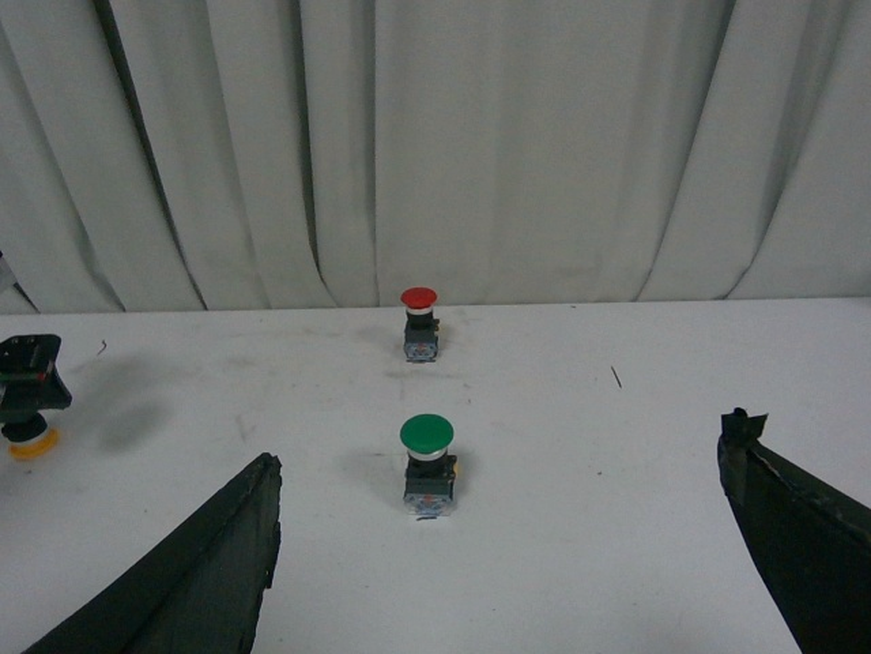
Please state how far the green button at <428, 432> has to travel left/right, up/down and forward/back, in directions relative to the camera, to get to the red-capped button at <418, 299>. Left 1.3 cm; up 10.7 cm; forward 18.3 cm.
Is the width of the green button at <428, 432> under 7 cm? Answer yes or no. Yes.
